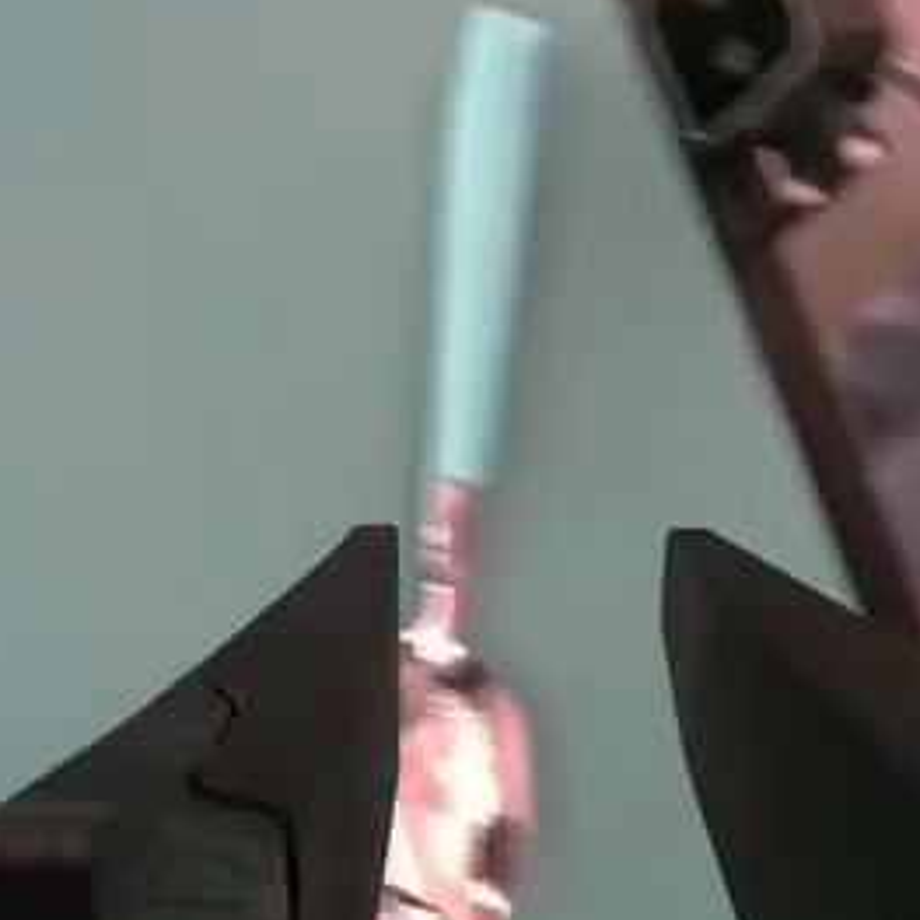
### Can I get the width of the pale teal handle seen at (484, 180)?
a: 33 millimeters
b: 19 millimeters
b

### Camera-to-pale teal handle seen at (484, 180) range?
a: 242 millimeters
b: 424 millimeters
a

